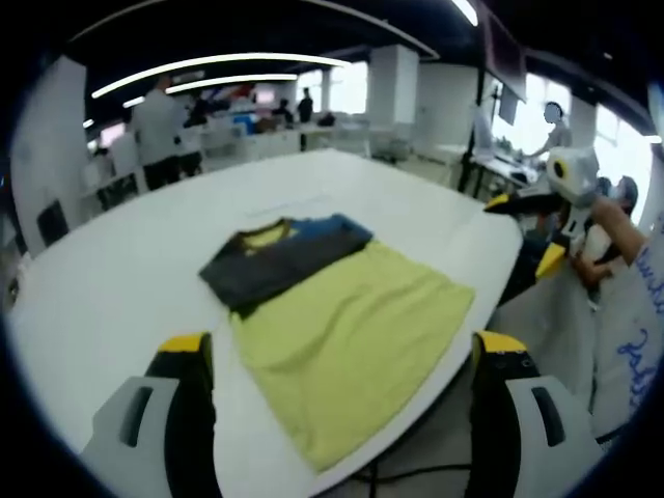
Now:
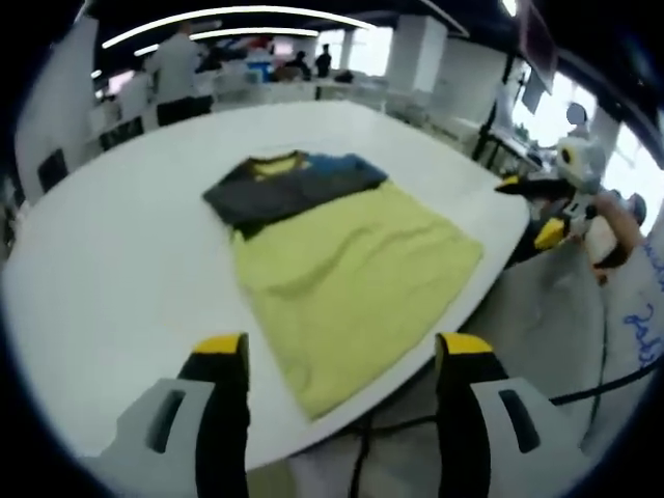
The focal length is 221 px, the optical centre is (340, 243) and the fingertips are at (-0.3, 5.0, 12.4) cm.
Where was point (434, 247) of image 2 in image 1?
[424, 301]
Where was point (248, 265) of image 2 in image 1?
[247, 344]
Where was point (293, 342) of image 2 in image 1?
[296, 412]
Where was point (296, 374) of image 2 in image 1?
[301, 437]
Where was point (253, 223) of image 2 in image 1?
[248, 304]
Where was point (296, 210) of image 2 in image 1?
[287, 284]
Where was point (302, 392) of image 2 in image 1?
[308, 451]
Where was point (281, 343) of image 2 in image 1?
[286, 414]
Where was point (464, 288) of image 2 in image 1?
[455, 338]
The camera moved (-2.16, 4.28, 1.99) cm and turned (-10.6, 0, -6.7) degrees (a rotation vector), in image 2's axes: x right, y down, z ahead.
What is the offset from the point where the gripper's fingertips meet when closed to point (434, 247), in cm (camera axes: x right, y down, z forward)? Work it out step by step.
In image 1: (424, 301)
Lens distortion: too large to triangulate
Depth: about 33.0 cm
Right of the camera: about 14.9 cm
Down from the camera: about 0.6 cm
From the fingertips = (right, down, depth) - fingertips = (14.9, 0.6, 33.0) - (-0.3, 5.0, 12.4) = (15.2, -4.4, 20.6) cm
Between the fingers? no
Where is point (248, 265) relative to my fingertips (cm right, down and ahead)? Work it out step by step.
In image 1: (247, 344)
Lens distortion: too large to triangulate
Depth: about 25.1 cm
Right of the camera: about -11.1 cm
Down from the camera: about 2.6 cm
From the fingertips = (right, down, depth) - fingertips = (-11.1, 2.6, 25.1) - (-0.3, 5.0, 12.4) = (-10.8, -2.4, 12.7) cm
Between the fingers? no
